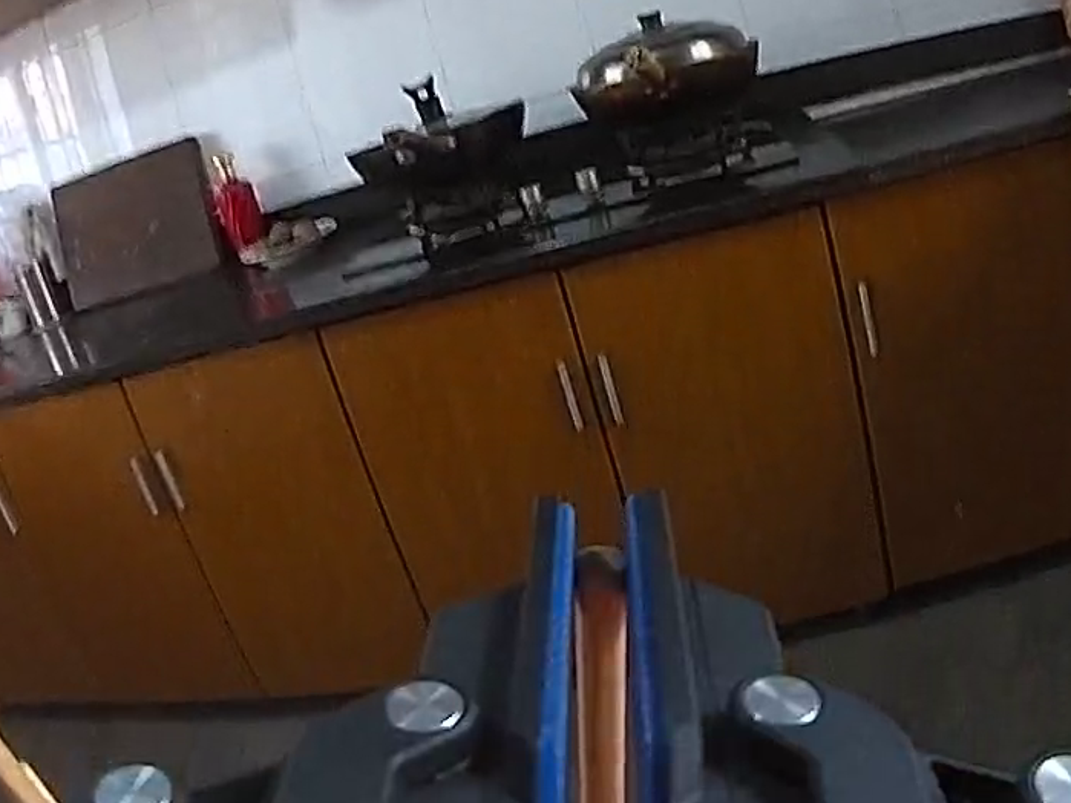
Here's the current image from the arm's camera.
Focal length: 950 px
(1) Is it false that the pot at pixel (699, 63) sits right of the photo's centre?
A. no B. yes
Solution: A
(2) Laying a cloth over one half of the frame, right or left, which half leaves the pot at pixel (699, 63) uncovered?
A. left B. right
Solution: A
